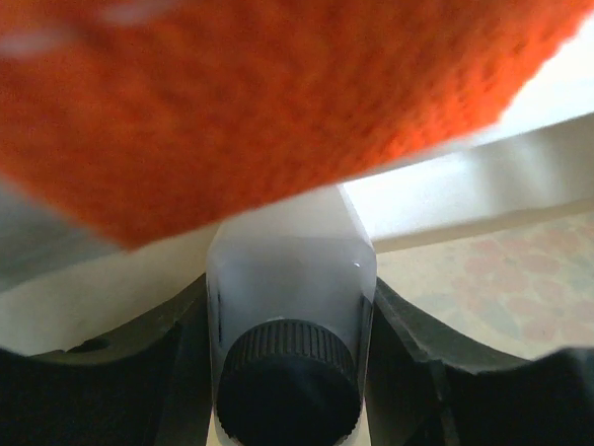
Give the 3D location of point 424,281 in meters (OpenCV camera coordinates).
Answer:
(0.092, 0.042, 0.284)

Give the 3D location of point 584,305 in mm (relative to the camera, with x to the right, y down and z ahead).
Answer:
(214, 62, 289)

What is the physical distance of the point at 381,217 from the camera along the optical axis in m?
0.268

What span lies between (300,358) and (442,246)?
8.18 inches

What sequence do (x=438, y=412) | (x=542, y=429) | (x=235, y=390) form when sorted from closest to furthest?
(x=542, y=429), (x=438, y=412), (x=235, y=390)

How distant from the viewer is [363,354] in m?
0.115

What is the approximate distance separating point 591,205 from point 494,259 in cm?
7.2

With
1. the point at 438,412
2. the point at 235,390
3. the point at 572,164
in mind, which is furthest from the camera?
the point at 572,164

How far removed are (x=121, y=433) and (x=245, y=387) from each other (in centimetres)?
3.5

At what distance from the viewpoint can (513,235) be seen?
10.67 inches

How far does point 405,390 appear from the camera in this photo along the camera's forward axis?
8.1cm

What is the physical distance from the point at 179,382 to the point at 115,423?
1.19 inches

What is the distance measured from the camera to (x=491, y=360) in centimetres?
6.7

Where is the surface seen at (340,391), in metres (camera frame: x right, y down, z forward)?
(0.011, 0.042, 0.096)

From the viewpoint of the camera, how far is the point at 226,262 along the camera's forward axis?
0.107 m

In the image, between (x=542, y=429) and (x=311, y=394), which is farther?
(x=311, y=394)

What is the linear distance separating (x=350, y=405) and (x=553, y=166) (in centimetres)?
23.7

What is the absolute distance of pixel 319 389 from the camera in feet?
0.316

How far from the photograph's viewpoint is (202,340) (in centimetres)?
11.2

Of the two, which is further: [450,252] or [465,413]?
[450,252]

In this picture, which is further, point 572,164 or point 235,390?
point 572,164

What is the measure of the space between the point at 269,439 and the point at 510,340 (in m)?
0.262

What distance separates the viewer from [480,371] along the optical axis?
0.156 feet
